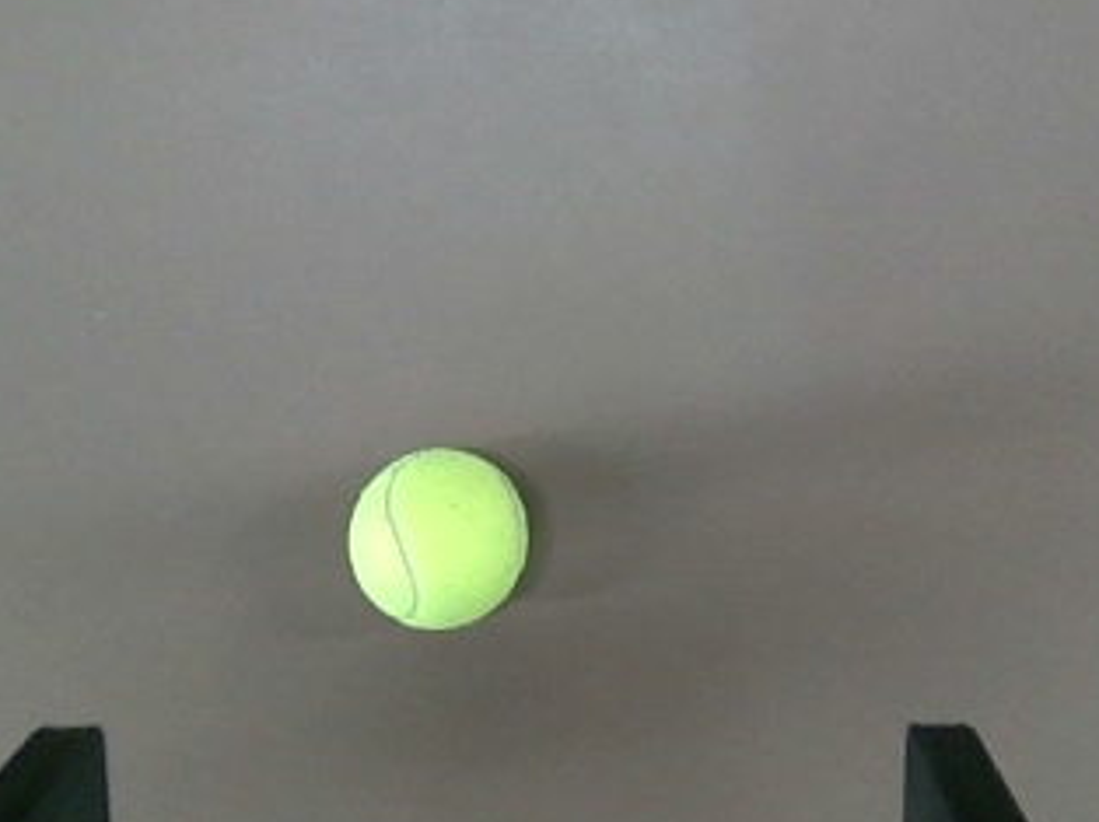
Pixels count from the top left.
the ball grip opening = 6.6 cm
